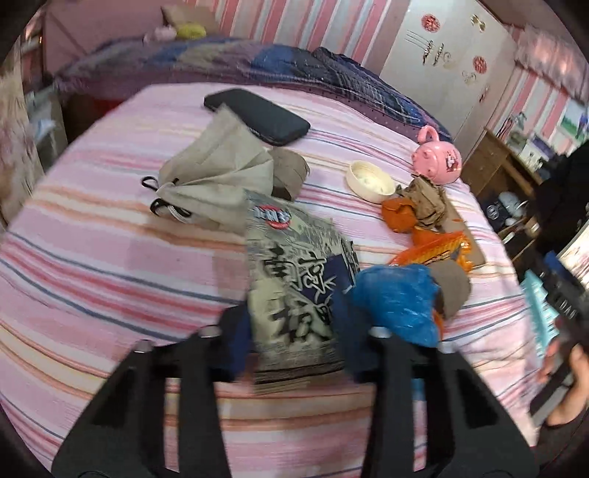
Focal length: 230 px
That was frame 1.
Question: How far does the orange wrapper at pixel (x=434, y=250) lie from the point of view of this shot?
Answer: 0.19 metres.

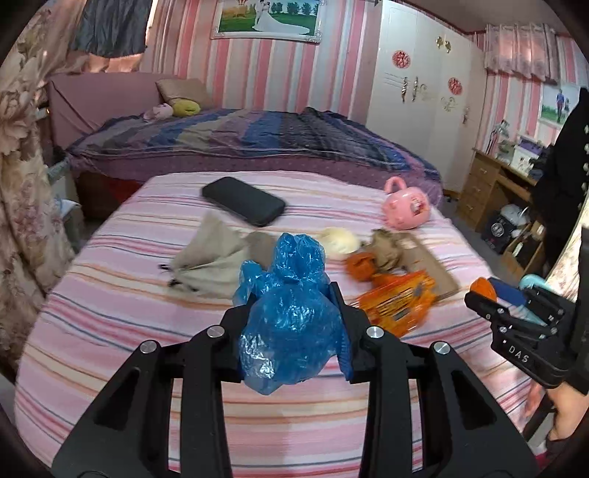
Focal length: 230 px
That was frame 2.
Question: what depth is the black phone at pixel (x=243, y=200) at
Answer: 0.37 metres.

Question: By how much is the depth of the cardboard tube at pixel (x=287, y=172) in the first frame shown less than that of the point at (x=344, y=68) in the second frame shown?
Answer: 1.99 metres.

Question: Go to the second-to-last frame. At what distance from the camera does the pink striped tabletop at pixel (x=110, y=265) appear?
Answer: 0.11 metres.

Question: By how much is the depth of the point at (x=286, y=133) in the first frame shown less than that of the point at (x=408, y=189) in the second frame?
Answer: 0.12 metres.

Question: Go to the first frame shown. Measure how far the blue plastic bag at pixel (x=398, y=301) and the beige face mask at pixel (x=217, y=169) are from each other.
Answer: 0.13 metres.

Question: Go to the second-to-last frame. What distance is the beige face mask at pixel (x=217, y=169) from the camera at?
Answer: 0.14 metres.

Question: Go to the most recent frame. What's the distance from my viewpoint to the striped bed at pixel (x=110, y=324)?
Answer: 0.16 metres.

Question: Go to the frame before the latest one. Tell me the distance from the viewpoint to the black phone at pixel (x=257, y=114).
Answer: 0.27 metres.

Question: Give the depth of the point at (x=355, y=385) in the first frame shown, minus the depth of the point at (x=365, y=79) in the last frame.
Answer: -1.95 metres.

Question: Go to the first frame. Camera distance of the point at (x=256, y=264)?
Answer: 0.10 metres.

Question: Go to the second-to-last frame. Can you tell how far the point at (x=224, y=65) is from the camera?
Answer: 0.63 metres.

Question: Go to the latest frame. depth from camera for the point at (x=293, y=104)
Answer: 2.43 metres.

